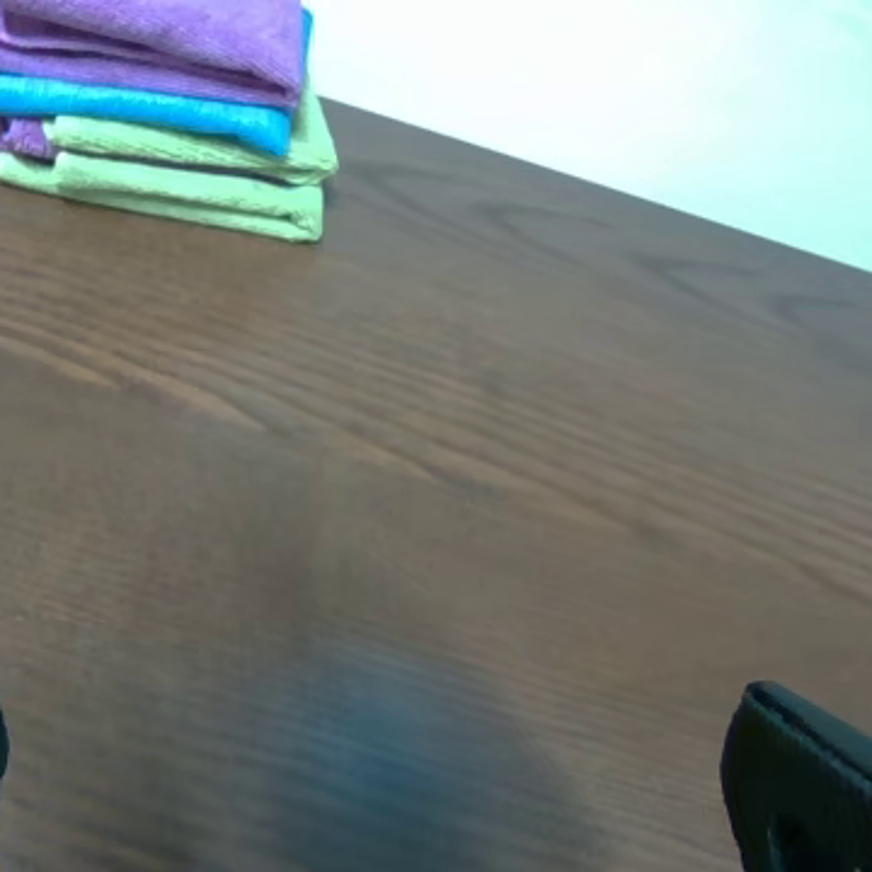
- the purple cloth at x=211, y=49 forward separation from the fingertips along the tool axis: 32.3 cm.
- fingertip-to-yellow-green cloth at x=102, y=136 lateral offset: Left: 12.2 cm.
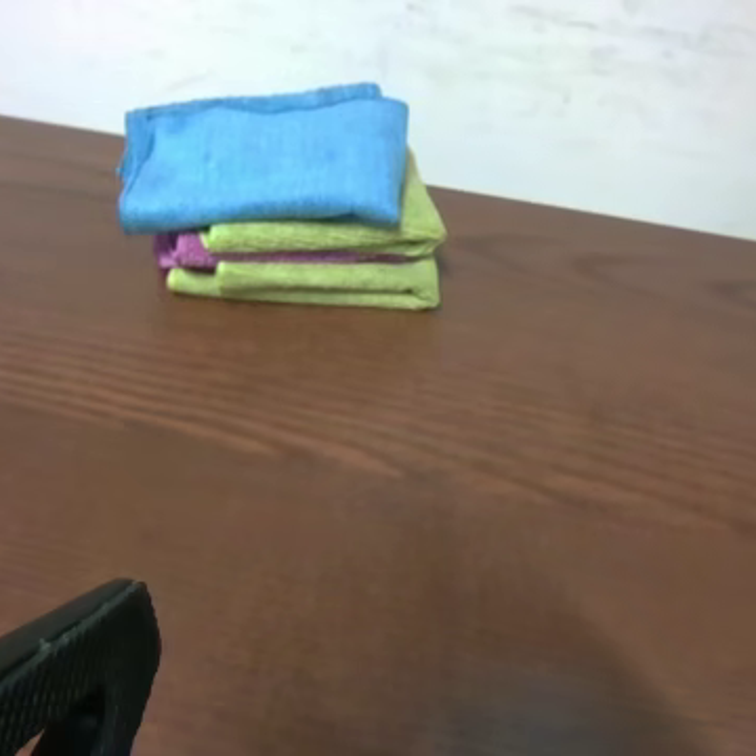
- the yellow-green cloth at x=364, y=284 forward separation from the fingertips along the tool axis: 34.1 cm.
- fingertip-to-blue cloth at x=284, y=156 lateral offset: Left: 10.8 cm.
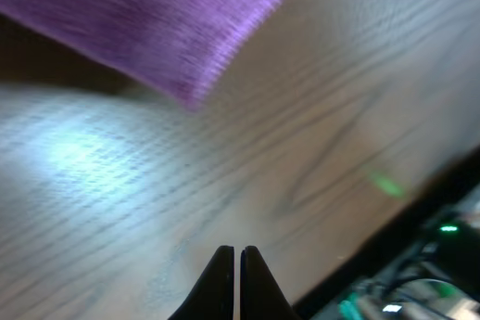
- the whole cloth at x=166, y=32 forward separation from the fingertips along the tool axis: 3.1 cm.
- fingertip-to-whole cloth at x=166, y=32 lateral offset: Left: 2.1 cm.
